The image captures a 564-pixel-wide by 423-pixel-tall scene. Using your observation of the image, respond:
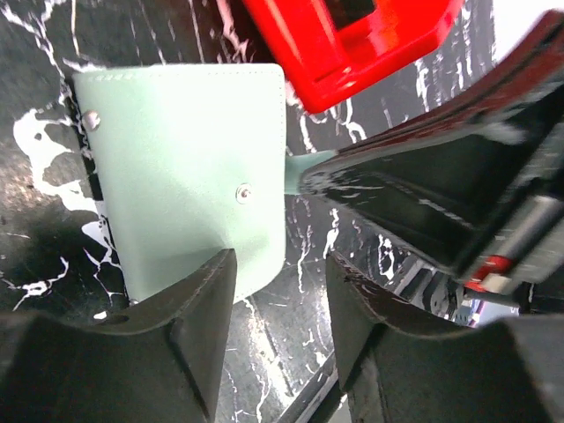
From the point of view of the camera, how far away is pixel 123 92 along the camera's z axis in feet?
0.379

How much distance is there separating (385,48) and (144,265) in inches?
5.72

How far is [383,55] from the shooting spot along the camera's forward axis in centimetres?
15.9

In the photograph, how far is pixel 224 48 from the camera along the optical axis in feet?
0.545

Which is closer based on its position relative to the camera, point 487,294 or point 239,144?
point 239,144

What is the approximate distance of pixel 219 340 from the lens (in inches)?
4.59

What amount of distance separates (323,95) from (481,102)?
0.224 ft

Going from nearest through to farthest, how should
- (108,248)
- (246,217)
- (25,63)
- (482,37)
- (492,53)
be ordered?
(25,63) < (108,248) < (246,217) < (482,37) < (492,53)

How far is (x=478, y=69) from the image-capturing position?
1.436 ft

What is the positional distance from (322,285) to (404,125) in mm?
122

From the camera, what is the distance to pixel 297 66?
0.158 m

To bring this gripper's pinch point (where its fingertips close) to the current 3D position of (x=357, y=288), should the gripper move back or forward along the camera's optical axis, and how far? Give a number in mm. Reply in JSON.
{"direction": "back", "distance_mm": 50}

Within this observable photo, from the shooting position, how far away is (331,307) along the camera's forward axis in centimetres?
13.2

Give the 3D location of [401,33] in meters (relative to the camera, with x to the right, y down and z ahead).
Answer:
(0.057, -0.088, 0.165)

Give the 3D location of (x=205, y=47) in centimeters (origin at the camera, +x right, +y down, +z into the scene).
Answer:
(-3.6, -7.8, 15.9)

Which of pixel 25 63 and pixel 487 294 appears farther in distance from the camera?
pixel 487 294

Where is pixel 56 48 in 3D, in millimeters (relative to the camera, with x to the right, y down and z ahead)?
(-79, -58, 118)

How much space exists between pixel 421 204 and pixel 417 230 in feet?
0.051

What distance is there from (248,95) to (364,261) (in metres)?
0.173

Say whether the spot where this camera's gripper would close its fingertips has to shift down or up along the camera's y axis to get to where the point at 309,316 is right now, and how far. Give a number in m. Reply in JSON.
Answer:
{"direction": "down", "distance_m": 0.048}

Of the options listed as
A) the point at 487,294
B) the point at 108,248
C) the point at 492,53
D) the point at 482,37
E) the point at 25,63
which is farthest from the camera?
the point at 492,53

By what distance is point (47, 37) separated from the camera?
0.380ft

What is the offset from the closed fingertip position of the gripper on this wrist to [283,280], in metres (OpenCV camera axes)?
(0.002, 0.020, 0.058)

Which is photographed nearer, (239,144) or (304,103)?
(239,144)

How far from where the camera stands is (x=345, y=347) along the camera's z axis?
0.103 m

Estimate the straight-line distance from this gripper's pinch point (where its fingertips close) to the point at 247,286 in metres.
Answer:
0.027

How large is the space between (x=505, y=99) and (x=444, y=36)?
0.191 ft
